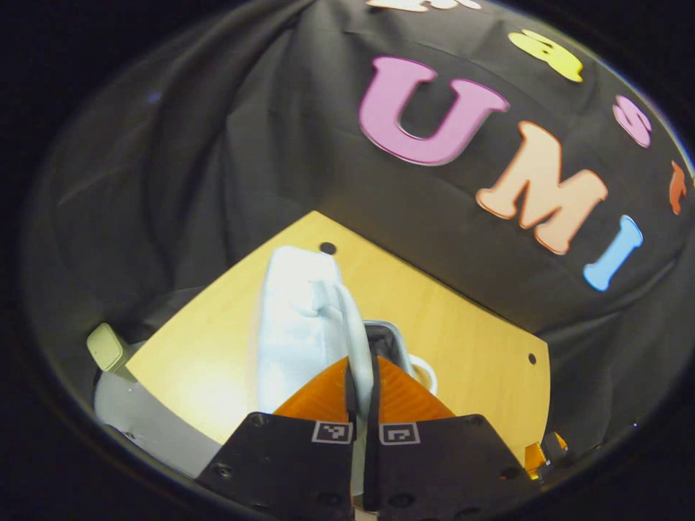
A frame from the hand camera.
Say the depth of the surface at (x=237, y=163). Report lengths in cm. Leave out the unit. 71
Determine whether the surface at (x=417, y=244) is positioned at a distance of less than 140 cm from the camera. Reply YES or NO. YES
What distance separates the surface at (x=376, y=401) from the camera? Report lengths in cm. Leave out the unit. 9
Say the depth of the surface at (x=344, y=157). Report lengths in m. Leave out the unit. 0.59
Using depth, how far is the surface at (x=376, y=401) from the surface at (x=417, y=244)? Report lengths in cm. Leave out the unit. 62
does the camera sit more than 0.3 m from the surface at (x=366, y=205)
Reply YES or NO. YES
